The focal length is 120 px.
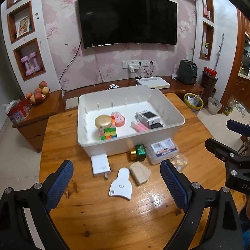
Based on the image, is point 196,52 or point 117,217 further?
point 196,52

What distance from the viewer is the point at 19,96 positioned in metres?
0.699

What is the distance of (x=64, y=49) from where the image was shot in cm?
87.2

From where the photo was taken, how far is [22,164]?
913 millimetres

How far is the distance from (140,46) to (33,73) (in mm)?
1165

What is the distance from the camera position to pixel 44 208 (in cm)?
4.3

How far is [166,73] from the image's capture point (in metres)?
1.432

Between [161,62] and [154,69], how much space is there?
13.5cm

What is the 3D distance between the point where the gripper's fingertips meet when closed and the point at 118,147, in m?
0.183

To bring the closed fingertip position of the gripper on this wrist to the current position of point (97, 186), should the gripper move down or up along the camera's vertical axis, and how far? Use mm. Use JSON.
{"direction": "down", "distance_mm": 121}

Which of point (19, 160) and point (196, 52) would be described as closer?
point (19, 160)

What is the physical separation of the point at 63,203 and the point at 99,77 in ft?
4.111

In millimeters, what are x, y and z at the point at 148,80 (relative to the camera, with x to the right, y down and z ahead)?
(266, -482, 1221)

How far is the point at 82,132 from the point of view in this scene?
1.090 feet

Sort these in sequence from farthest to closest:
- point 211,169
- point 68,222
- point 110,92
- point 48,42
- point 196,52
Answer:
point 196,52 → point 48,42 → point 110,92 → point 211,169 → point 68,222

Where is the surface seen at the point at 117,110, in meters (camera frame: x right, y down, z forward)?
(-0.033, -0.062, 0.485)

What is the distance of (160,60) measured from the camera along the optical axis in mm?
1285

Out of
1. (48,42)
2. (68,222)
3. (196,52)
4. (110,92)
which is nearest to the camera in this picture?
(68,222)

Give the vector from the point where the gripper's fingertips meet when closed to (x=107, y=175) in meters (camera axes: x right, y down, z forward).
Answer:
(-0.033, 0.092, 0.156)

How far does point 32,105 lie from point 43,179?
929 millimetres

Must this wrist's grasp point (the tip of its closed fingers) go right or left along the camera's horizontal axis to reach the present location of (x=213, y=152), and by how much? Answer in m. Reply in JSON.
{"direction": "right", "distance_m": 0.126}

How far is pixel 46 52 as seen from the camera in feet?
2.445

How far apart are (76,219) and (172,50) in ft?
5.629

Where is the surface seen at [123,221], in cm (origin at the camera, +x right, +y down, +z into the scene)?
(0.3, 22.5, 20.9)

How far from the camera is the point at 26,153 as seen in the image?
40.07 inches

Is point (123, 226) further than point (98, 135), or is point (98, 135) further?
point (98, 135)

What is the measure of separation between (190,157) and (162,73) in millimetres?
1378
